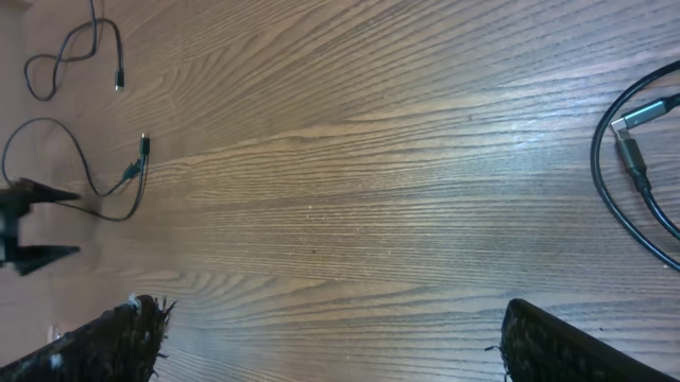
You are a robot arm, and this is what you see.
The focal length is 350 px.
Operator: How far is the spot at column 352, row 341 from me, looking through this camera? Roughly is fine.
Robot: It's about 0.35 m away.
Operator: Nearer to camera: the grey plug seen at column 631, row 157, or the spot at column 490, row 340?
Robot: The grey plug seen at column 631, row 157 is the nearer one.
Operator: Taking depth into account, what's the distance between the spot at column 574, row 31 and the spot at column 251, row 75? Roughly is fine.
Robot: I get 0.31 m.
Operator: Next, the distance between the spot at column 352, row 341 and the grey plug seen at column 631, row 157. Roughly is fine.
Robot: About 0.28 m apart.
Operator: what is the distance from camera to the spot at column 299, row 30 minus the distance to the spot at column 574, row 31
Roughly is fine.
Robot: About 0.12 m further away.
Operator: I want to know how far the spot at column 99, row 224 is from the camera. Roughly is fine.
Robot: Somewhere near 0.61 m.
Operator: Is it the spot at column 587, row 291 or the spot at column 251, row 75 that's farther from the camera?
Robot: The spot at column 251, row 75 is further.
